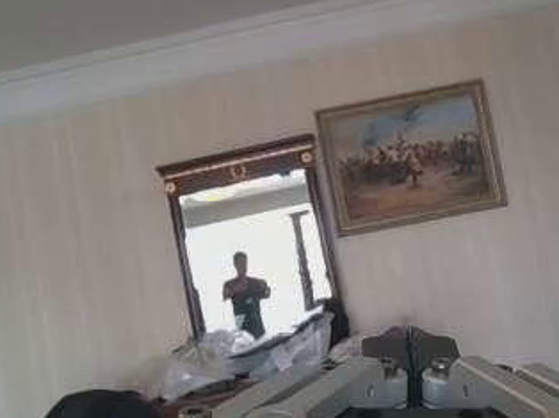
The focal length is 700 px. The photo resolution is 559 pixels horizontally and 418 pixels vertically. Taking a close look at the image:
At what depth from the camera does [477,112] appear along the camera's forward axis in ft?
10.55

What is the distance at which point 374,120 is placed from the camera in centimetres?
329.5

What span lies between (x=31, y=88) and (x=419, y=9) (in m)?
1.95

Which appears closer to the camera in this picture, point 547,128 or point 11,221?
point 547,128

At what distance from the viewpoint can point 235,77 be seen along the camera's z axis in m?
3.43

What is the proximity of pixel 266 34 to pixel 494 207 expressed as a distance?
1.38m

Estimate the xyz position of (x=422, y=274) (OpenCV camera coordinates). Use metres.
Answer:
(0.678, 0.310, 3.240)

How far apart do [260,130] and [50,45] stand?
3.372 feet

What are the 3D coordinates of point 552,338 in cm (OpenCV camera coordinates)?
(127.1, 60.7, 312.5)

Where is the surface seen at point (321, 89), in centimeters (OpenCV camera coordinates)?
(20.8, -57.8, 335.8)

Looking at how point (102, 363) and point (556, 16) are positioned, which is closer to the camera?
point (556, 16)

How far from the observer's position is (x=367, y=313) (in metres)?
3.27

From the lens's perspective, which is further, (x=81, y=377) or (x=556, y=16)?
(x=81, y=377)

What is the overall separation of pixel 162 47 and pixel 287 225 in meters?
1.08

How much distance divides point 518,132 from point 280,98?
1156 millimetres

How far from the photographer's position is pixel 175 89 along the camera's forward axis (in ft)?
11.41

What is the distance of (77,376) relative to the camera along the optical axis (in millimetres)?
3486

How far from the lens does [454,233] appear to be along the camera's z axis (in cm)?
322.3

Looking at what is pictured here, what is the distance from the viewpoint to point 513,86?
3.20 meters

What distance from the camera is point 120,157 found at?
3508 mm

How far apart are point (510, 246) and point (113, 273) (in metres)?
1.90
